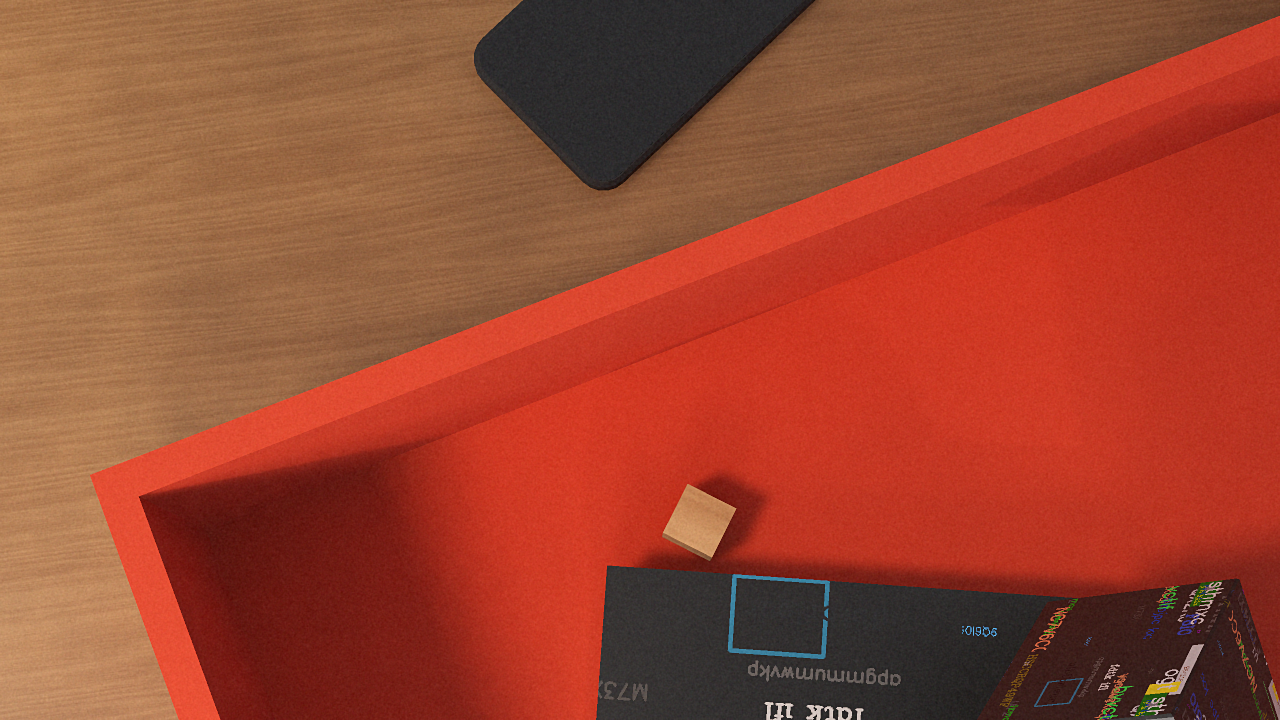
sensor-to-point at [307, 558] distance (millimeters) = 811
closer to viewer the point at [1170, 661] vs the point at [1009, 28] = point at [1170, 661]
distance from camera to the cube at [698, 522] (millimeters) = 796
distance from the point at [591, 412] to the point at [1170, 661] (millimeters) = 219
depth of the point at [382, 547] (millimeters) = 811
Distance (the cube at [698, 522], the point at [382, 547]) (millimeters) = 106
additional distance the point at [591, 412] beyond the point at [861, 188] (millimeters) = 107
